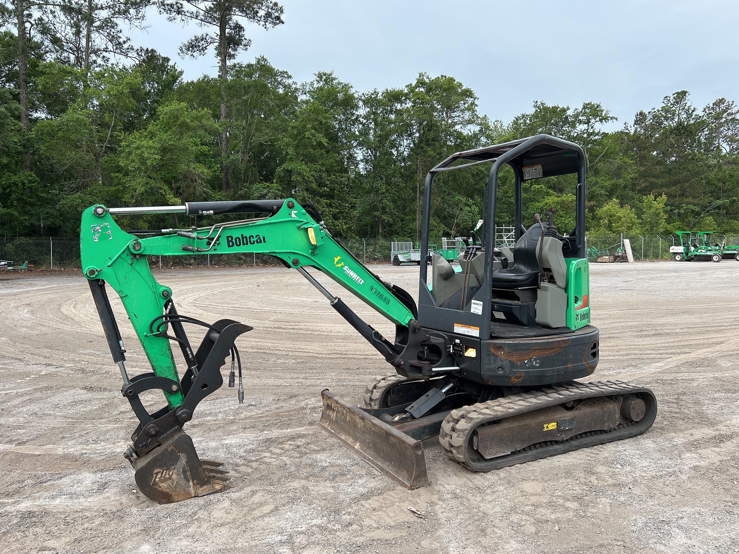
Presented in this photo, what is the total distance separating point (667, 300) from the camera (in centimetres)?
1594

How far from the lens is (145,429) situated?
410cm

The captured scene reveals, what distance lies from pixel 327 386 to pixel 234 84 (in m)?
37.7

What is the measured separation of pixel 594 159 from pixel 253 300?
59408 mm

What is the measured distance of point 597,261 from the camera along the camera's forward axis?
4293cm

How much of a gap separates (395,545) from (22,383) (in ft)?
21.9

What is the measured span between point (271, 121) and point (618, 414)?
4024cm

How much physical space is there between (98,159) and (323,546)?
1201 inches

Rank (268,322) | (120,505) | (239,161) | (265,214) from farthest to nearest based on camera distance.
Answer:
(239,161) > (268,322) > (265,214) > (120,505)

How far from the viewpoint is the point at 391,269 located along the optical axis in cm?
3158

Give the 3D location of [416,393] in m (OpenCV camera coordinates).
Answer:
(0.53, 1.31, 5.96)

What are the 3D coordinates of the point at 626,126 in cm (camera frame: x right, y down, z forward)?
(3751, -2191, 7669)

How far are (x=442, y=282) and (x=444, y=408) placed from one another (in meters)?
1.31

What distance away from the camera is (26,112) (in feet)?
104

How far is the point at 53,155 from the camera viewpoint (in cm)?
2792

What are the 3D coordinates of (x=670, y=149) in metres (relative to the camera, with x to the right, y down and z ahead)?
(40.63, -17.22, 71.01)

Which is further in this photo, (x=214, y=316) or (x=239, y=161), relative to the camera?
(x=239, y=161)

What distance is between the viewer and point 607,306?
14903 mm

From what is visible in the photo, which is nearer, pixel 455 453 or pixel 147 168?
pixel 455 453

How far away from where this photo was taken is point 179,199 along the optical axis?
102 feet

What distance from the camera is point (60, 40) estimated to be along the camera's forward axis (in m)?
37.3

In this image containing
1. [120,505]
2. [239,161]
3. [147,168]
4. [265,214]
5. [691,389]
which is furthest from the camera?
[239,161]

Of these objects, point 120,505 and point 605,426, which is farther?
point 605,426
